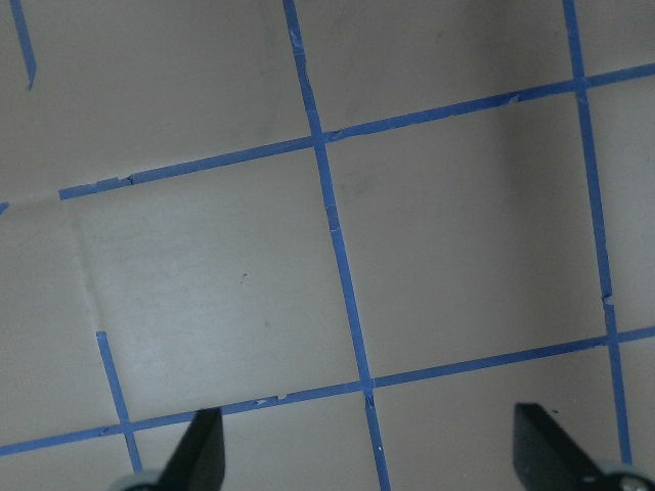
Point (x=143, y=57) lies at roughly 16.9 inches from the camera.
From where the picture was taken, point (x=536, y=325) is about 17.8 inches away.
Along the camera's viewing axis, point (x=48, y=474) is 19.3 inches out.
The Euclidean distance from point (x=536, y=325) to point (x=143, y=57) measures 17.3 inches.
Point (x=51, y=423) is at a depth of 19.0 inches.
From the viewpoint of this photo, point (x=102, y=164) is 17.5 inches away.
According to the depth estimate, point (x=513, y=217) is 17.2 inches from the camera.
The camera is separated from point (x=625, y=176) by 16.9 inches.
